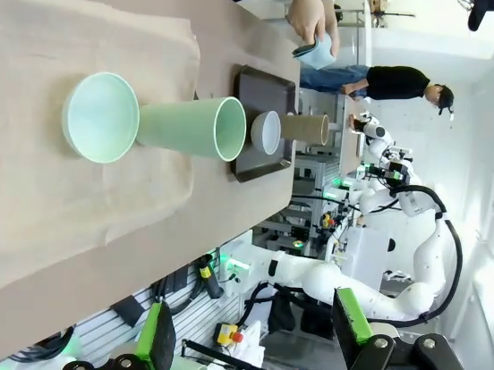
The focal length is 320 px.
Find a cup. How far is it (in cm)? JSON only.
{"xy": [208, 128], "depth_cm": 42.6}
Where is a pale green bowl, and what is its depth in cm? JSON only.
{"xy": [100, 123], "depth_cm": 43.2}
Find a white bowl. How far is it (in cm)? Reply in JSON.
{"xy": [265, 130], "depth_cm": 90.0}
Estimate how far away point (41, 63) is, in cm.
34.7
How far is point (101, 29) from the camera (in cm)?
41.9
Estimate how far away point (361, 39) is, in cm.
400.3
